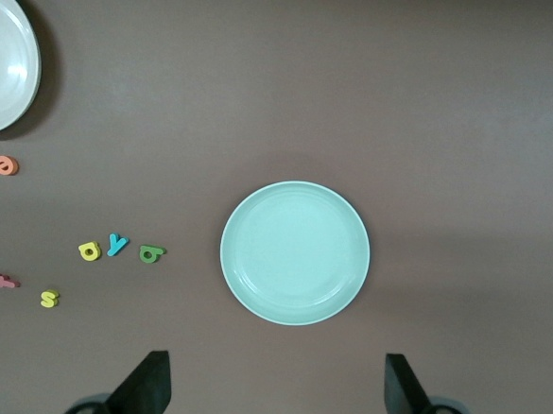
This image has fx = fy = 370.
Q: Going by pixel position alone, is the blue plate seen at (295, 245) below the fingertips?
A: No.
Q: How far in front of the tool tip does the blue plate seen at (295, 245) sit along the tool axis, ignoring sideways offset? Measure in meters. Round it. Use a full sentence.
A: Depth-wise, along the approach, the blue plate seen at (295, 245) lies in front of the fingers by 0.35 m.
